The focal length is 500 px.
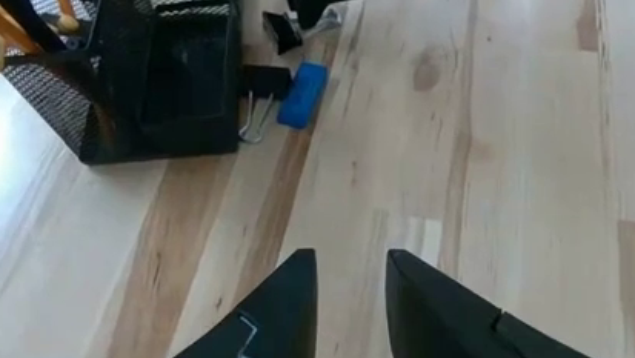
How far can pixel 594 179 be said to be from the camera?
0.29 meters

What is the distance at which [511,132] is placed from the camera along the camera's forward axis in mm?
315

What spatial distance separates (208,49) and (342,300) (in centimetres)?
20.2

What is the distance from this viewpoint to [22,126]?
1.149 ft

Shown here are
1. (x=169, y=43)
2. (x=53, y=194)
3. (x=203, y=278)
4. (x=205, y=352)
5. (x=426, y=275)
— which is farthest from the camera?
(x=169, y=43)

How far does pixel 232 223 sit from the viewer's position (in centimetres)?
29.9

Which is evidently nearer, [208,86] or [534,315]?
[534,315]

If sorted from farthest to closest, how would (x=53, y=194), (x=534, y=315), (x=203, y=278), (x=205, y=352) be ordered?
(x=53, y=194)
(x=203, y=278)
(x=534, y=315)
(x=205, y=352)

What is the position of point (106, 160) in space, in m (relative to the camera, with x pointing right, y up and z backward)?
(-0.138, 0.012, -0.325)

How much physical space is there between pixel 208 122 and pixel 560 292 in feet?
0.72

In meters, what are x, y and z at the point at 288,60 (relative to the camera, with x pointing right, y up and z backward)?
(-0.021, 0.085, -0.361)

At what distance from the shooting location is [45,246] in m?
0.30

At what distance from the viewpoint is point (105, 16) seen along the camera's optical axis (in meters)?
0.27

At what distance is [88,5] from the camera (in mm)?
307

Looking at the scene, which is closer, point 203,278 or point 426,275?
point 426,275

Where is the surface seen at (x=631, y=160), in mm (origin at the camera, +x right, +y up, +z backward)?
(188, 11, -298)

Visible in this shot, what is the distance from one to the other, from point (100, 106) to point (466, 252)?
8.77 inches

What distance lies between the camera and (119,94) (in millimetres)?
283

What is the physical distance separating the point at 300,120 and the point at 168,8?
0.410 feet

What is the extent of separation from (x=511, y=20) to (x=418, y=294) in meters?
0.34

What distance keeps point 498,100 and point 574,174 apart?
0.221 feet

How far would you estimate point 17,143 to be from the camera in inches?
13.53

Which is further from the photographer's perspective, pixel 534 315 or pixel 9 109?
pixel 9 109
